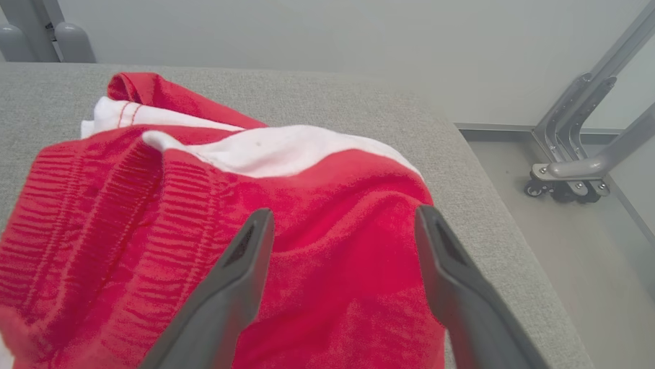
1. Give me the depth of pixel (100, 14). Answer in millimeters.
Roughly 495 millimeters from the viewpoint.
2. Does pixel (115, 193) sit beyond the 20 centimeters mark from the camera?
no
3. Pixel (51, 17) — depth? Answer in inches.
Estimated at 18.9 inches.
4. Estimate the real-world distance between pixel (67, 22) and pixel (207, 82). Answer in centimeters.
Somewhere around 37.2 centimeters.
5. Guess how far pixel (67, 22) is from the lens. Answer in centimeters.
49.4 centimeters or so.
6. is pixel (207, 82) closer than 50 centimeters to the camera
yes
